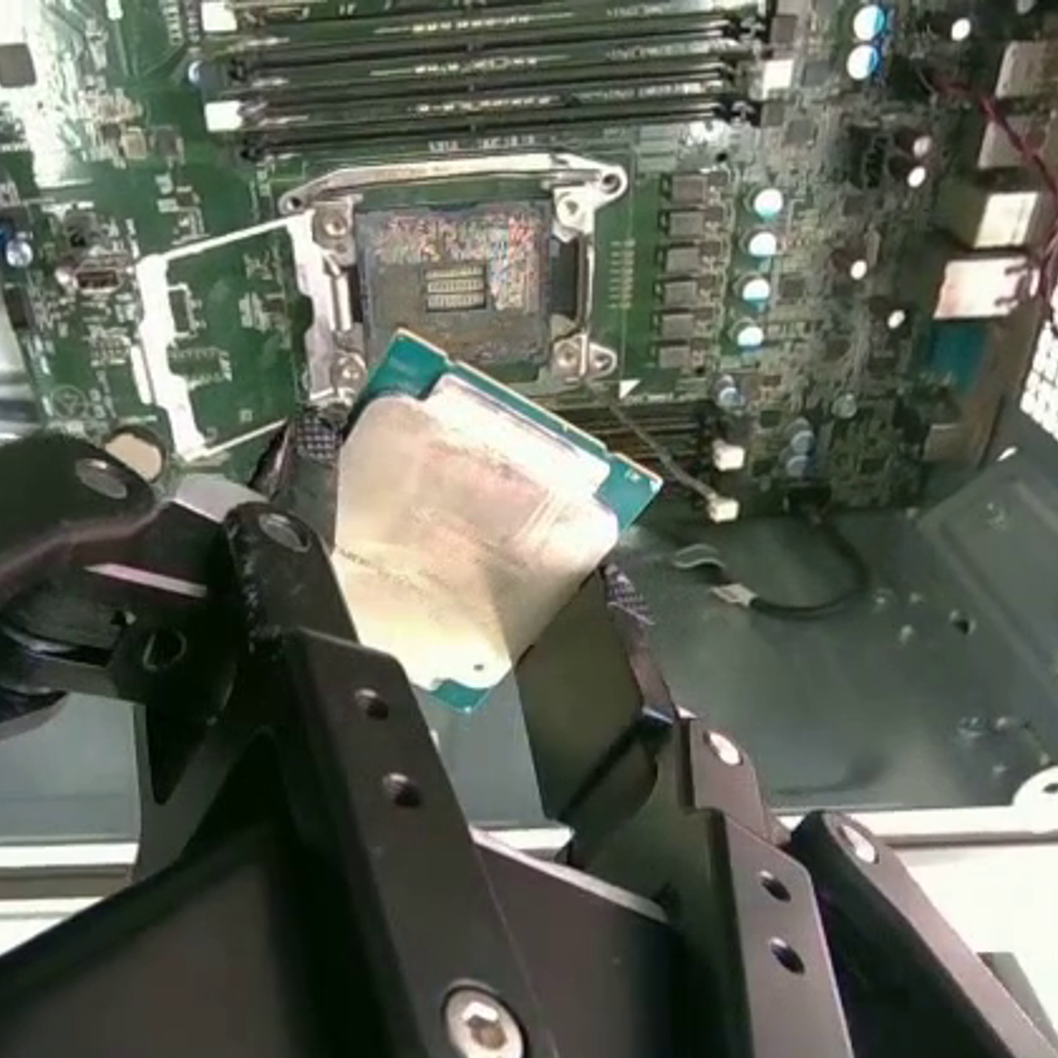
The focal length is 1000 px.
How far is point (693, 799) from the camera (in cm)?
10.6
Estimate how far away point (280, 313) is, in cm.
31.9
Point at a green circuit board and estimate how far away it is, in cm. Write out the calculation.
Pixel: (658, 212)
Opposite edges: (3, 254), (993, 254)
Span in the image = 993 − 3 = 990 px
Physical span ≈ 29.0 cm
Distance from the camera = focal length × physical span / span in the image = 1000 × 29.0 / 990 = 29.3 cm
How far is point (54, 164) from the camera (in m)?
0.294
